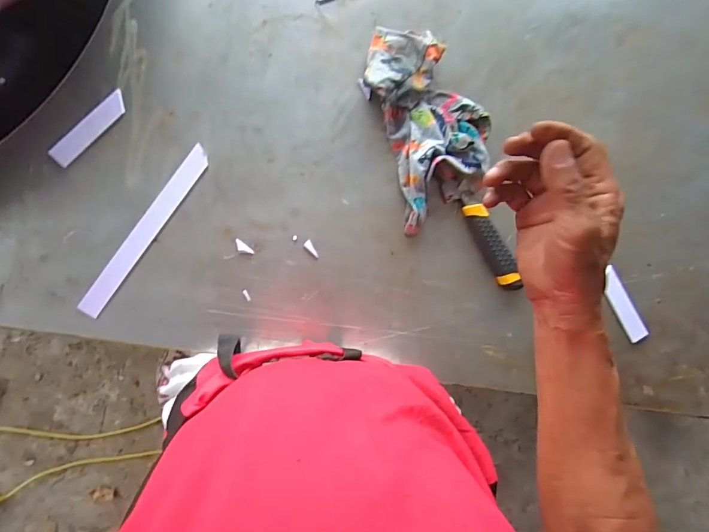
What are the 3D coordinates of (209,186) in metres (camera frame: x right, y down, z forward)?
(-0.191, -0.105, 0.551)

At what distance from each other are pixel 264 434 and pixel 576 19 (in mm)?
708

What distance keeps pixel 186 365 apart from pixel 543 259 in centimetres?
44.8

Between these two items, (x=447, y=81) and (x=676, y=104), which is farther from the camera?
(x=676, y=104)

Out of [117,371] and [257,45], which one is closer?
[257,45]

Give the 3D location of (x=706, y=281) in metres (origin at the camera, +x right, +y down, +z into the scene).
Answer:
(0.533, 0.023, 0.633)

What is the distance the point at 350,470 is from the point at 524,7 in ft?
2.20

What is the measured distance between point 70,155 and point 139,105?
0.10 m

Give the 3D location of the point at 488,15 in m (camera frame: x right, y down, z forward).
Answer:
(0.195, -0.365, 0.608)

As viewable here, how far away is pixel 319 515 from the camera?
226 millimetres

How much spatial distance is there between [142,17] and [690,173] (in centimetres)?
82.9

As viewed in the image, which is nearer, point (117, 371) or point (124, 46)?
point (124, 46)

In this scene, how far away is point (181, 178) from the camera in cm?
54.4

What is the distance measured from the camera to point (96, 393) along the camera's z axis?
1251 mm

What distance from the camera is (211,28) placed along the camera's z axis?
55.7 centimetres

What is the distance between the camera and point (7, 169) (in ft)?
1.71

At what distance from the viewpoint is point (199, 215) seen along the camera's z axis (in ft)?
1.80

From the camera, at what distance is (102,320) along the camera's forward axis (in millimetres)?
529

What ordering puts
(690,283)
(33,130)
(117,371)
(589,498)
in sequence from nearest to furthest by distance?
(589,498)
(33,130)
(690,283)
(117,371)

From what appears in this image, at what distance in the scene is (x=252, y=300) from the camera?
56.2 centimetres

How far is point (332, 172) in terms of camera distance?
1.891ft

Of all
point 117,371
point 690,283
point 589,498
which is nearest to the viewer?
point 589,498

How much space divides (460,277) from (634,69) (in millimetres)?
422
